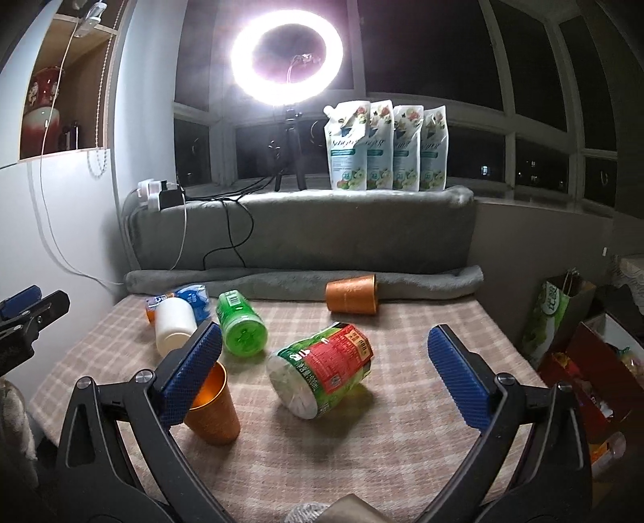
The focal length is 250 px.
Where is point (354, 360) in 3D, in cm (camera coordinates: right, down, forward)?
(3.3, 11.0, 23.8)

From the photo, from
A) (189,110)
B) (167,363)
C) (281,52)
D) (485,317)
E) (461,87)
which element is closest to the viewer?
(167,363)

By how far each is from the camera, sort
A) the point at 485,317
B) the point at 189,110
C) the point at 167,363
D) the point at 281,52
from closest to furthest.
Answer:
the point at 167,363 < the point at 485,317 < the point at 281,52 < the point at 189,110

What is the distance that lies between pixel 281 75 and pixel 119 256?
0.63m

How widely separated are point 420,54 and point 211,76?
1.10m

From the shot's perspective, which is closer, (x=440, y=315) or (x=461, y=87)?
(x=440, y=315)

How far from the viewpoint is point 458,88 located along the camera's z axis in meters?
0.96

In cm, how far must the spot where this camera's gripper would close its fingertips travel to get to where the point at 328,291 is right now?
28.7

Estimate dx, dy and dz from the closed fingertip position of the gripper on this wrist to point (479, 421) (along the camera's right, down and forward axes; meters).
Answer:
(0.050, 0.019, -0.074)

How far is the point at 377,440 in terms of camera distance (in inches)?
7.63

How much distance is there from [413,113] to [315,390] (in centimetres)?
59.1

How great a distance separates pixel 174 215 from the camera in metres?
0.48

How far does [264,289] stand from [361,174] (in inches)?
12.94

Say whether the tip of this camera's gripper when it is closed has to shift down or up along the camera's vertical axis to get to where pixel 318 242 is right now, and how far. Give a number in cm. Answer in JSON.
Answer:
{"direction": "up", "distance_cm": 6.0}

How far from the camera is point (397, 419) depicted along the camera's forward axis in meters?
0.21

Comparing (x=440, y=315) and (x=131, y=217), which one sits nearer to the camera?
(x=440, y=315)

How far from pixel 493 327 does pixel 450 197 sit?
262mm

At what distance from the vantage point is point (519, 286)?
0.49 metres

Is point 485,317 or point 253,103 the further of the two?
point 253,103

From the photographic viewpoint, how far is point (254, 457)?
177mm

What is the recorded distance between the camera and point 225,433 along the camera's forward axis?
18.4cm

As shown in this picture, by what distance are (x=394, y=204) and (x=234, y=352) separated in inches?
14.67

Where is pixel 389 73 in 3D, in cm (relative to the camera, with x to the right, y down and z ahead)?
(33.4, -91.8, 97.7)

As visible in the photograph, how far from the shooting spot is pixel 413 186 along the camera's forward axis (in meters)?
0.55

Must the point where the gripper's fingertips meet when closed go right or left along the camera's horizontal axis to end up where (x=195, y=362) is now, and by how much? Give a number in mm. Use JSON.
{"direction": "left", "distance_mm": 50}

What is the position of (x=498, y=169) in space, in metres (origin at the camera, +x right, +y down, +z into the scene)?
(1.002, -0.484, 1.101)

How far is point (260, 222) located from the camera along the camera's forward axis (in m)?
0.48
